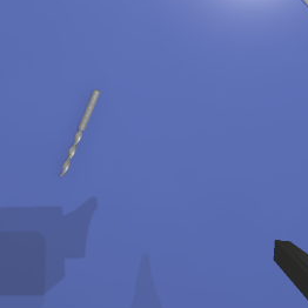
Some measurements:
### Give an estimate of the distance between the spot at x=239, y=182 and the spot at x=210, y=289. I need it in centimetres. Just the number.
8.8

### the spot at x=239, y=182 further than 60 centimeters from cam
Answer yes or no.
No

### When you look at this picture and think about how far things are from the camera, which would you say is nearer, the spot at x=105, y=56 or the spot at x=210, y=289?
spot at x=105, y=56

